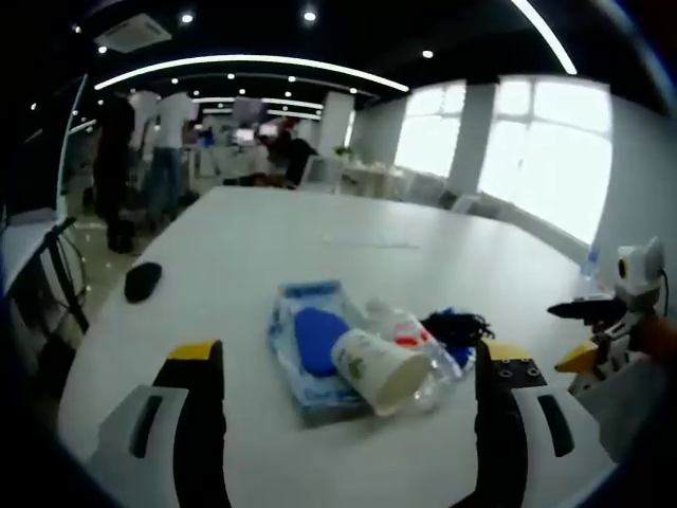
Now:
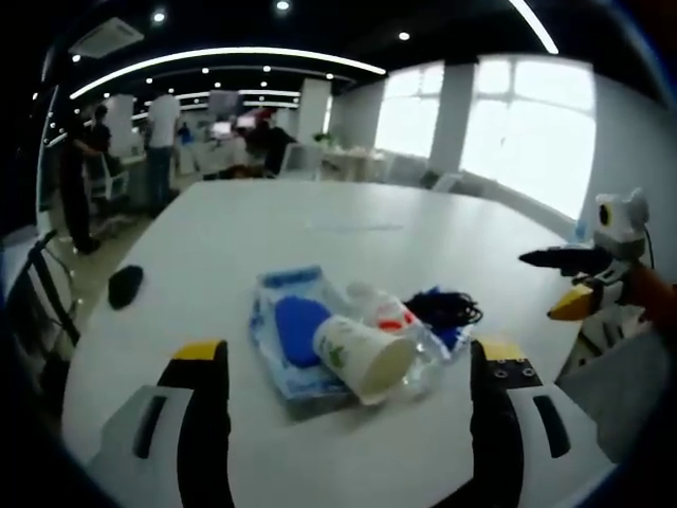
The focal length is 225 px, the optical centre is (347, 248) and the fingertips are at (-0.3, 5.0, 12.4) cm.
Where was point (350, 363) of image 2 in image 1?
[367, 375]
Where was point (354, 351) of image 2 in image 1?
[373, 364]
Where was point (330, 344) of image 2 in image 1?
[349, 356]
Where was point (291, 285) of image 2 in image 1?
[310, 297]
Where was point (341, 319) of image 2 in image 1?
[359, 332]
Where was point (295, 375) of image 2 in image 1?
[312, 383]
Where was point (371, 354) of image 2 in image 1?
[390, 367]
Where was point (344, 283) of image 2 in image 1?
[362, 298]
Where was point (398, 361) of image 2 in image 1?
[413, 376]
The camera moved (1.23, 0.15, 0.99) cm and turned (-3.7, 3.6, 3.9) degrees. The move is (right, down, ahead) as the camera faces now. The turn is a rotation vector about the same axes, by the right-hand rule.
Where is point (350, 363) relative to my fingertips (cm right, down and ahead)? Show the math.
Match in image 1: (367, 375)
Lens distortion: too large to triangulate
Depth by eye: about 17.0 cm
Right of the camera: about 0.2 cm
Down from the camera: about 9.6 cm
From the fingertips = (right, down, depth) - fingertips = (0.2, 9.6, 17.0) - (-0.3, 5.0, 12.4) = (0.5, 4.6, 4.6) cm
Would the fingertips close on that exact spot? no
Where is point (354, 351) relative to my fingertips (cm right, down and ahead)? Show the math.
Match in image 1: (373, 364)
Lens distortion: too large to triangulate
Depth by eye: about 17.1 cm
Right of the camera: about 0.6 cm
Down from the camera: about 8.5 cm
From the fingertips = (right, down, depth) - fingertips = (0.6, 8.5, 17.1) - (-0.3, 5.0, 12.4) = (0.9, 3.5, 4.7) cm
Would the fingertips close on that exact spot? no
